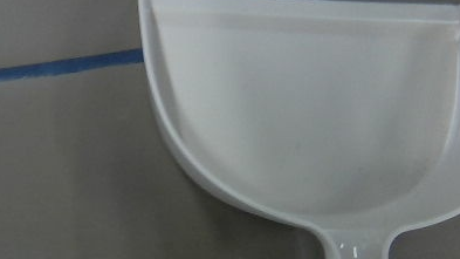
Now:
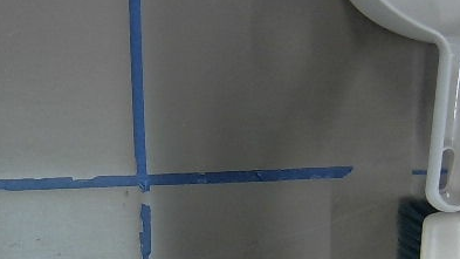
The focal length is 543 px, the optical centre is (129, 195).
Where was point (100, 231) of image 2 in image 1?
out of view
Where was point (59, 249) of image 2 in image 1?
out of view
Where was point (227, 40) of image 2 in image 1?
[50, 257]
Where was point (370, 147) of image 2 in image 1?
out of view
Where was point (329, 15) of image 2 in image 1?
[180, 208]
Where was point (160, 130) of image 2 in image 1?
out of view
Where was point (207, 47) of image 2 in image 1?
out of view
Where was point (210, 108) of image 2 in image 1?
out of view
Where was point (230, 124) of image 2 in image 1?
out of view
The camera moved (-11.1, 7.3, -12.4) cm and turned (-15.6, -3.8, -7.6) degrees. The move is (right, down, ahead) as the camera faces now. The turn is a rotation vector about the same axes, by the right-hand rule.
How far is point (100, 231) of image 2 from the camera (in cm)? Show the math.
Same point in image 1: out of view, so can't triangulate
Depth by eye ≈ 49.0 cm
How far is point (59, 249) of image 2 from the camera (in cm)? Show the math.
Same point in image 1: out of view, so can't triangulate
Depth by eye ≈ 49.3 cm
